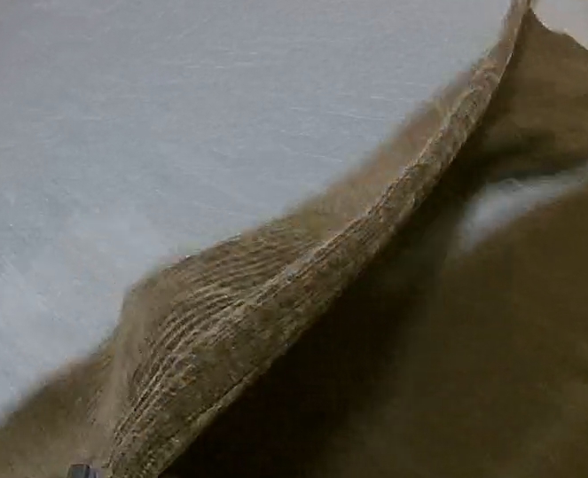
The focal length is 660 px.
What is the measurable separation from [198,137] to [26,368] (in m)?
0.258

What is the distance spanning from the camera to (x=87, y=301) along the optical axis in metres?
0.366

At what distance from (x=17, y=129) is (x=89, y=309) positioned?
9.89 inches

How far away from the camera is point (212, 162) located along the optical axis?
0.492m

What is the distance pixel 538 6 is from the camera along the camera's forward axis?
864mm

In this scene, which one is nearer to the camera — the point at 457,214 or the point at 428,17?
the point at 457,214

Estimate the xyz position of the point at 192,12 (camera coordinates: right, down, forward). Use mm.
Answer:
(-111, -276, 762)

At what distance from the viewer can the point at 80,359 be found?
331mm

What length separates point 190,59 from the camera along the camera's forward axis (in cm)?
64.5

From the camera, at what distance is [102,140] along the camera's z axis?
51.4 cm

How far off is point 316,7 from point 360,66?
18.2 cm

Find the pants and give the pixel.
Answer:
[232,341]

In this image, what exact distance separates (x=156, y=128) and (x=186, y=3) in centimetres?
33.2

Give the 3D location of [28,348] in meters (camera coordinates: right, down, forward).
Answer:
(-0.144, 0.059, 0.335)

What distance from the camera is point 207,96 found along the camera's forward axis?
580mm

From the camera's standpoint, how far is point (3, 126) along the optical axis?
1.760 ft
